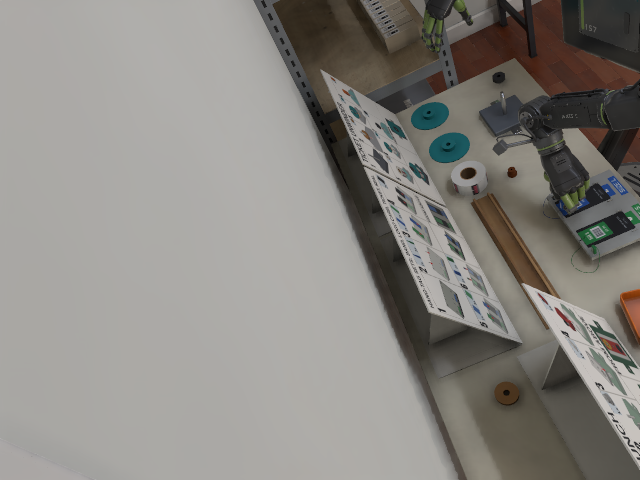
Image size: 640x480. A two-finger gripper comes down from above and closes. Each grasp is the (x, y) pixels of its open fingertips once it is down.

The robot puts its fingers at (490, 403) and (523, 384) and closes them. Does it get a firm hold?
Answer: Yes

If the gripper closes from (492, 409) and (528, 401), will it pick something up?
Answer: No

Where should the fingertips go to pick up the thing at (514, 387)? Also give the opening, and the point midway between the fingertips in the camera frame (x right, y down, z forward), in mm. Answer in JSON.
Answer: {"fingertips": [[489, 397], [524, 389]], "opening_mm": 71, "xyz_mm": [380, 312, 1195]}

